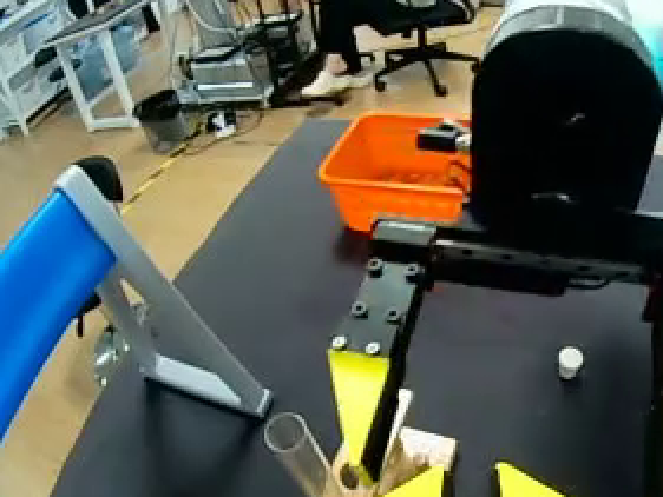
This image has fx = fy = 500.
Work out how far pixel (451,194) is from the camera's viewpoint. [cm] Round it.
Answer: 51
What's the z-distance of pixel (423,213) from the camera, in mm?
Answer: 550
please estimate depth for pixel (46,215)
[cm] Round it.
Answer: 31
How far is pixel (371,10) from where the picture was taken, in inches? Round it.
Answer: 91
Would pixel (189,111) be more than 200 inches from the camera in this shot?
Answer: no
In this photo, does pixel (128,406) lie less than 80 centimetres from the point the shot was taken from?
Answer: yes
